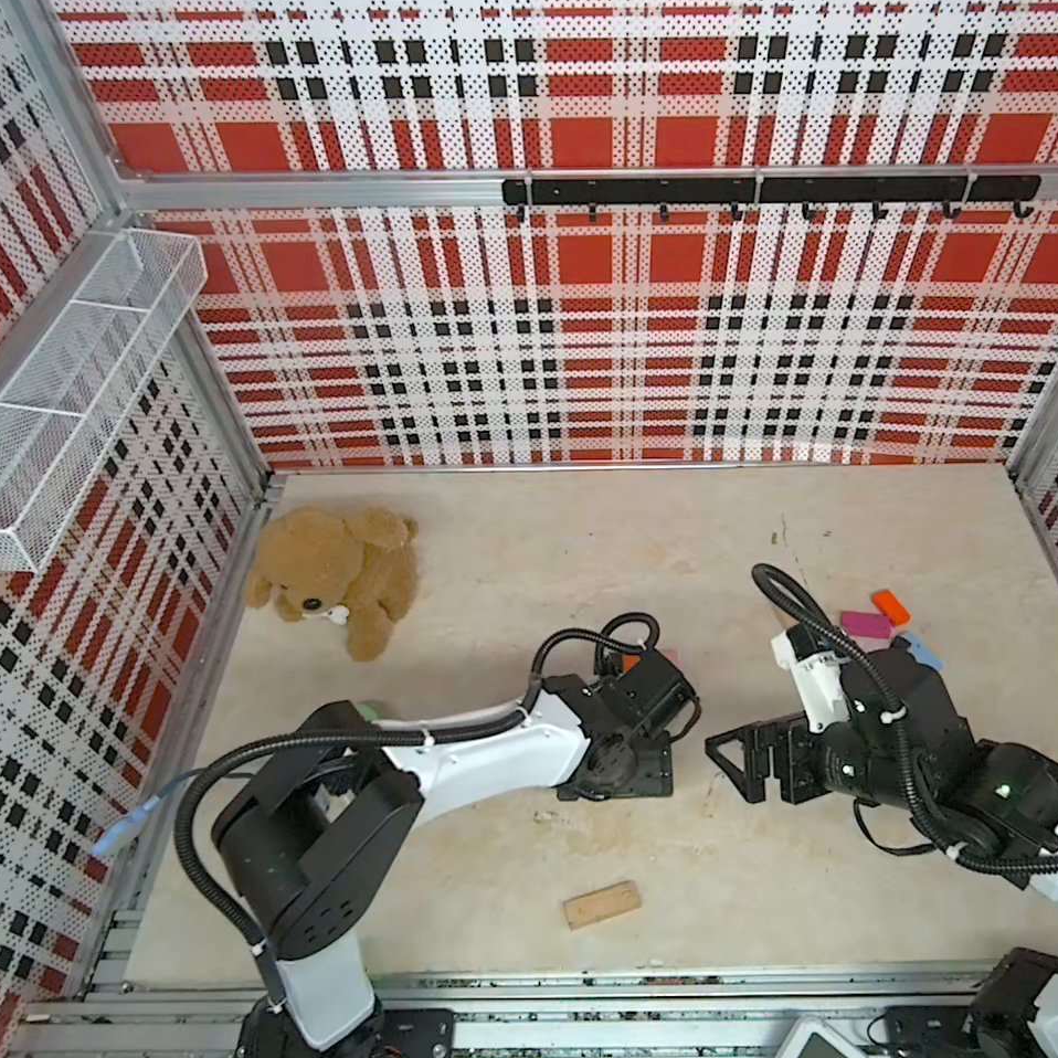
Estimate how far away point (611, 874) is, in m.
0.859
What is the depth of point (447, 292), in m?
1.041
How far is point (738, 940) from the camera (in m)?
0.818
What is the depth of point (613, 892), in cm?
83.5
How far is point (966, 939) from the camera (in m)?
0.820
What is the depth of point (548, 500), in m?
1.217
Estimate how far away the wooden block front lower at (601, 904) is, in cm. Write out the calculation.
Opposite edges: (562, 915), (640, 892)
True size ~ 8.3 cm
Size in the image = sqrt((640 - 562)**2 + (915 - 892)**2) = 81 px
Focal length ~ 810 px
Depth = focal length * true size / size in the image = 810 * 8.3 / 81 = 83.0 cm
